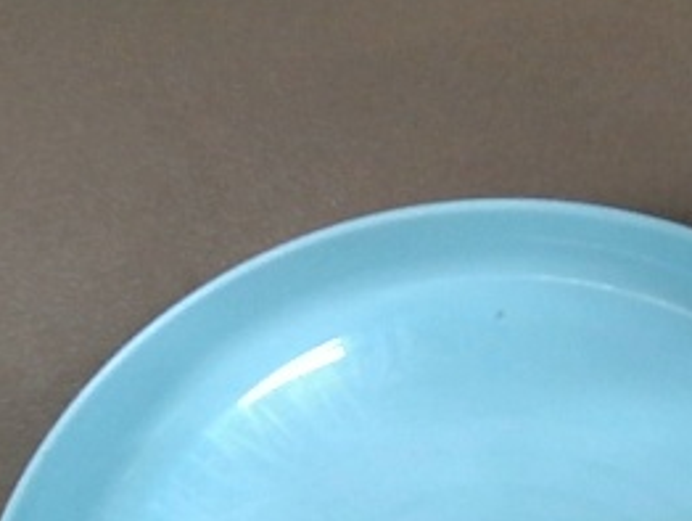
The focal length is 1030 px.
how far away is the point at column 11, row 62 from the camera in this shot
[a] 19.6 cm [b] 9.7 cm [c] 39.4 cm
Answer:
a
how far away is the point at column 59, row 234 from the camera in this shot
[a] 141.1 cm [b] 37.5 cm [c] 72.7 cm [d] 19.3 cm
Answer:
d
how far away is the point at column 334, row 308 from the camera in this shot
[a] 38.5 cm [b] 17.1 cm [c] 25.7 cm [d] 57.8 cm
Answer:
b
how far away is the point at column 106, row 226 from the camera in this shot
[a] 166.7 cm [b] 39.4 cm [c] 19.2 cm [d] 81.1 cm
Answer:
c
